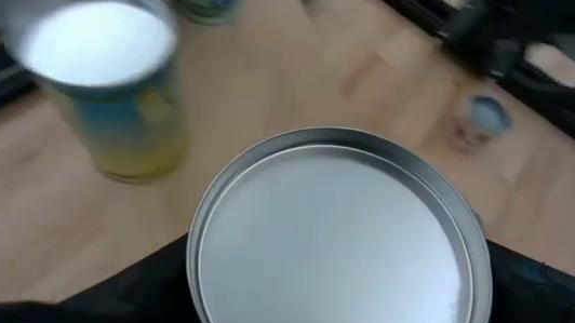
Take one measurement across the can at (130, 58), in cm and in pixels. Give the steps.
Actual span ≈ 6.8 cm
Edges: (61, 111), (175, 26)
Span in pixels = √((175 − 61)² + (111 − 26)²) = 142 px
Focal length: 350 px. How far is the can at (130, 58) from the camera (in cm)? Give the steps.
Distance from the camera = focal length × actual span / span in pixels = 350 × 6.8 / 142 = 16.8 cm
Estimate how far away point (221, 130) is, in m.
0.27
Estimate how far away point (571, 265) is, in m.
0.47
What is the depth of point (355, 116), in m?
0.49
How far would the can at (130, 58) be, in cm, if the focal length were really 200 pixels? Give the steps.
Distance from the camera = focal length × actual span / span in pixels = 200 × 6.8 / 142 = 9.6 cm
